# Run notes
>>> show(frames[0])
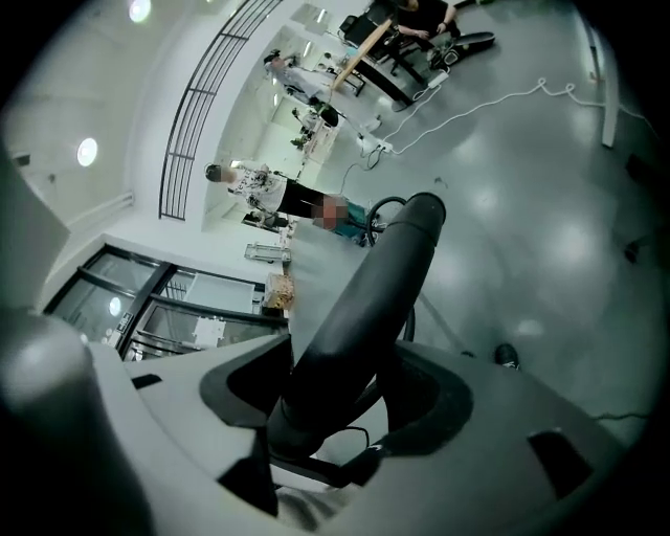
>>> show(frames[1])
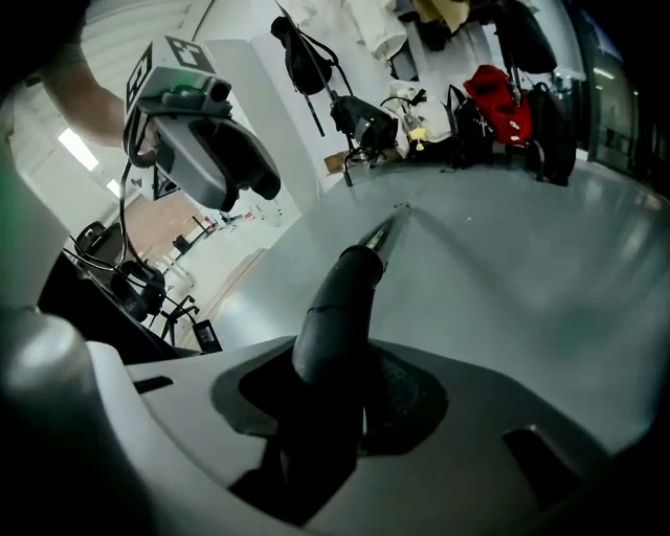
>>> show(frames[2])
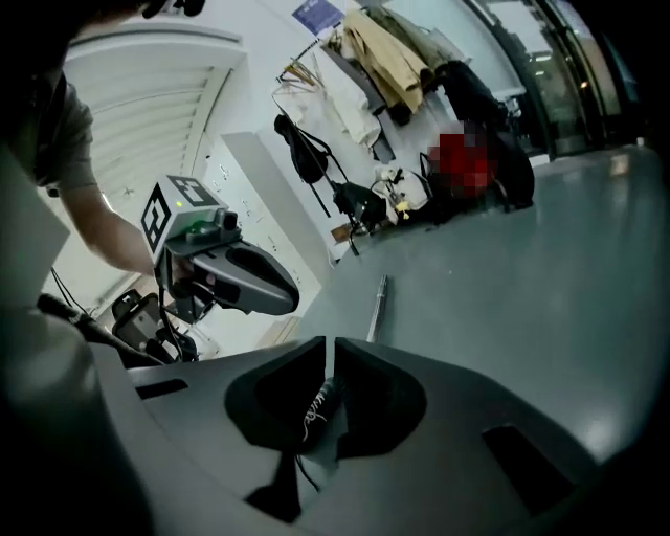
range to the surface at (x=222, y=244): 17 cm
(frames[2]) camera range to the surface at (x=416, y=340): 45 cm
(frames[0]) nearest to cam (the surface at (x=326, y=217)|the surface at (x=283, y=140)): The surface at (x=326, y=217)
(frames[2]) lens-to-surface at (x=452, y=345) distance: 36 cm
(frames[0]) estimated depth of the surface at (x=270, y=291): 280 cm
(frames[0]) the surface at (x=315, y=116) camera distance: 311 cm
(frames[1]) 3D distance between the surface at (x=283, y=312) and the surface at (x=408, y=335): 32 cm
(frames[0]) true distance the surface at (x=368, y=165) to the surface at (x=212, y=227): 436 cm
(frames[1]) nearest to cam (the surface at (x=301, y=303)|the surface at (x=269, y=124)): The surface at (x=301, y=303)
